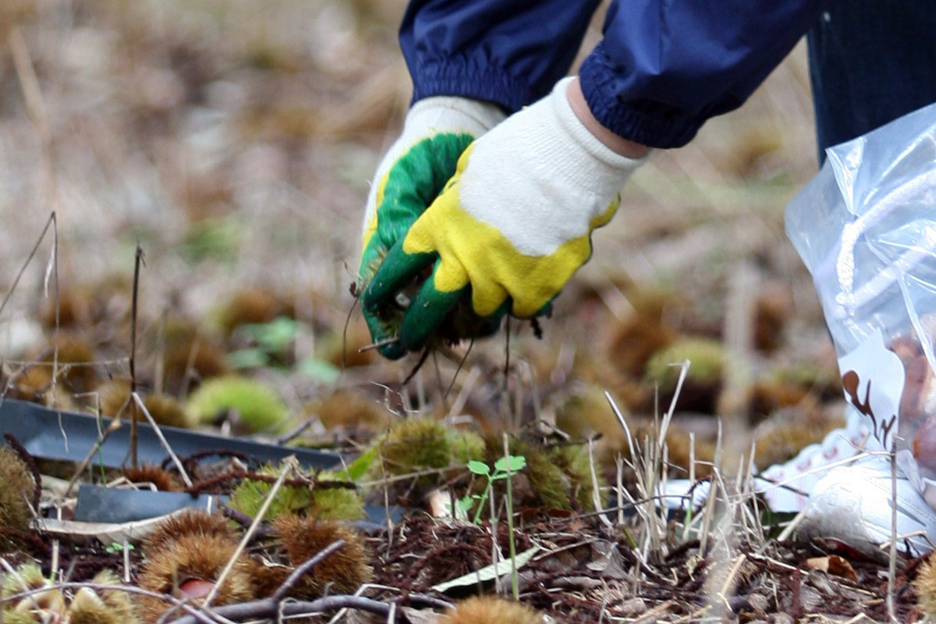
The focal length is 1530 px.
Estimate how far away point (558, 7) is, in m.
1.122
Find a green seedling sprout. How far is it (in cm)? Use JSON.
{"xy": [491, 477], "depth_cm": 86.4}
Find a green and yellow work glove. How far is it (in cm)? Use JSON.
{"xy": [505, 221], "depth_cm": 98.9}
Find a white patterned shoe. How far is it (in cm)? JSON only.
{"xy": [795, 470], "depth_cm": 104.2}
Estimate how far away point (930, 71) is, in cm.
116.9
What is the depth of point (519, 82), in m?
1.129
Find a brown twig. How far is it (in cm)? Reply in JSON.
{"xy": [134, 360], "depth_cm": 103.3}
